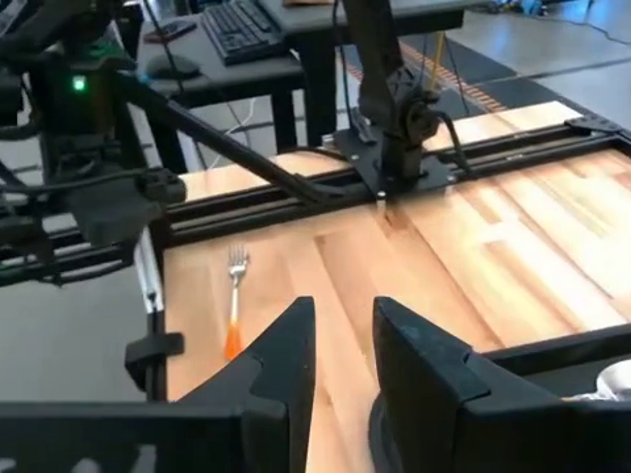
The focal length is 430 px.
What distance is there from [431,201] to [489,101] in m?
2.518

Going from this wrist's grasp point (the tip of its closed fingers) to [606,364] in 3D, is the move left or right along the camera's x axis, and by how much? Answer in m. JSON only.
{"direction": "right", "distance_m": 0.266}

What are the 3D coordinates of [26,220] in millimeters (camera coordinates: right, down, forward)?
(-236, -13, 344)

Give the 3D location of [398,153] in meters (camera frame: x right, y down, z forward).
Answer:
(0.117, -0.117, 0.603)

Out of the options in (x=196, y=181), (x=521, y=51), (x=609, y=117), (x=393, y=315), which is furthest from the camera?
(x=521, y=51)

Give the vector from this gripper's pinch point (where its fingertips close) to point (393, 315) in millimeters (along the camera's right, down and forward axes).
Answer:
(8, -2, -16)

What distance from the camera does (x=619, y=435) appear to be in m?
0.036

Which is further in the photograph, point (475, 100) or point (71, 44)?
point (475, 100)

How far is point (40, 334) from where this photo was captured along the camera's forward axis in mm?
1544

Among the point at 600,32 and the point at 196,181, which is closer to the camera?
the point at 196,181

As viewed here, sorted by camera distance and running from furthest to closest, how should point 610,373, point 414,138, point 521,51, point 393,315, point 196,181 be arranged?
1. point 521,51
2. point 196,181
3. point 414,138
4. point 610,373
5. point 393,315

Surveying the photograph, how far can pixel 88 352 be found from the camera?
4.836 feet

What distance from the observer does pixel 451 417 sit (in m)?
0.064

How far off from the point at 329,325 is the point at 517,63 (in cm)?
347.1

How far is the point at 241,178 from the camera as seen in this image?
0.693 metres

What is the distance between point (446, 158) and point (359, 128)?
0.160m

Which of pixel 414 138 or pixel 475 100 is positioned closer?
pixel 414 138

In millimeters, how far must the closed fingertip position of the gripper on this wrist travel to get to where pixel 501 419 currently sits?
59

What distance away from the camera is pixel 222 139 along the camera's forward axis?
509mm

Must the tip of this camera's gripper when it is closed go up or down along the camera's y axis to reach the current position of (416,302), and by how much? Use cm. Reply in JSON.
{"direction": "down", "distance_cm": 5.6}

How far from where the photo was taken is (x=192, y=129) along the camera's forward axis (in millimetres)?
493

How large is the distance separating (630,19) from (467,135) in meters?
4.345

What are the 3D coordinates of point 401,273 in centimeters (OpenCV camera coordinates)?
(10.4, 4.6, 51.8)

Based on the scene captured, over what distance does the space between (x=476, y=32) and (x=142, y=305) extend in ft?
13.793

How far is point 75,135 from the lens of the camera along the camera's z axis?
13.29 inches

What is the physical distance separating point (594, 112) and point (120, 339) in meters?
2.851

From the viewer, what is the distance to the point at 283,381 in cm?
6.4
